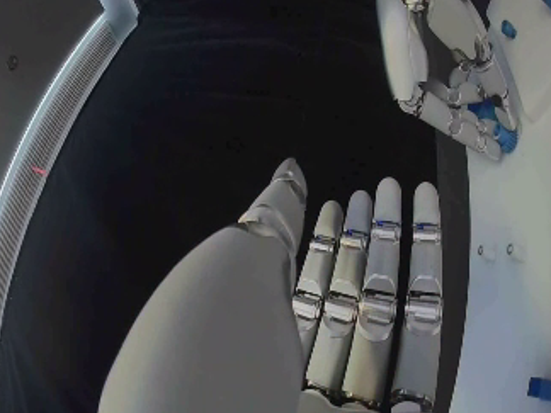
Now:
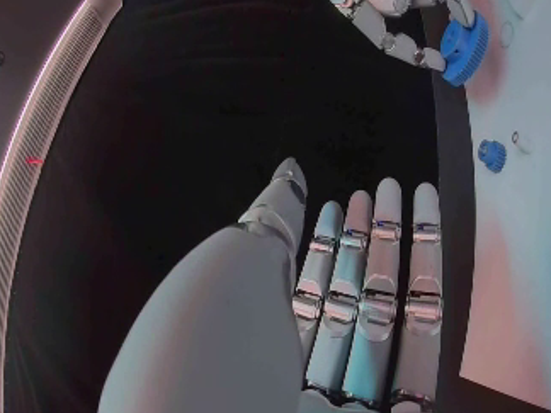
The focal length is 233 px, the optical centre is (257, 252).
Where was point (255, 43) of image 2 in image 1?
[265, 83]
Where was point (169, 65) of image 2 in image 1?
[178, 94]
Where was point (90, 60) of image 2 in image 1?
[102, 75]
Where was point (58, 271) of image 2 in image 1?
[56, 283]
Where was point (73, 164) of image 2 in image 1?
[78, 178]
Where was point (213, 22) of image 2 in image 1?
[224, 56]
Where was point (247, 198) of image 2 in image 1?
hidden
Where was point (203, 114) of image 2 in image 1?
[209, 150]
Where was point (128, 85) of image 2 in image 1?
[137, 108]
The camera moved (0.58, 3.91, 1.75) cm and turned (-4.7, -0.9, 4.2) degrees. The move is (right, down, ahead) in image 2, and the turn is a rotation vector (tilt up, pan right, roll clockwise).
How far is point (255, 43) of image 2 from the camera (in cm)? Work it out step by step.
In image 1: (265, 83)
Lens distortion: too large to triangulate
Depth by eye: about 66.5 cm
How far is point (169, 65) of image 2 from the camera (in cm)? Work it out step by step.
In image 1: (178, 94)
Lens distortion: too large to triangulate
Depth by eye: about 74.0 cm
